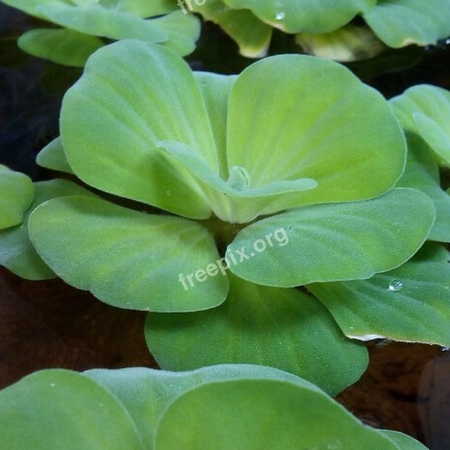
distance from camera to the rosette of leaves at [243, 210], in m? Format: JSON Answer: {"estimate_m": 0.305}
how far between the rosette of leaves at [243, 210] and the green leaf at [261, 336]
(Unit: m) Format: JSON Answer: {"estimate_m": 0.039}
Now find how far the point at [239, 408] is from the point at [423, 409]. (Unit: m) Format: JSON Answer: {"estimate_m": 0.086}
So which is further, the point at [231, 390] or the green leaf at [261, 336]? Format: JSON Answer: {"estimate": "green leaf at [261, 336]"}
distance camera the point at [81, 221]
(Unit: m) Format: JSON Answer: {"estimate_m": 0.291}
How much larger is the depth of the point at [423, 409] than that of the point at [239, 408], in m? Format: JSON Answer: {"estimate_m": 0.071}
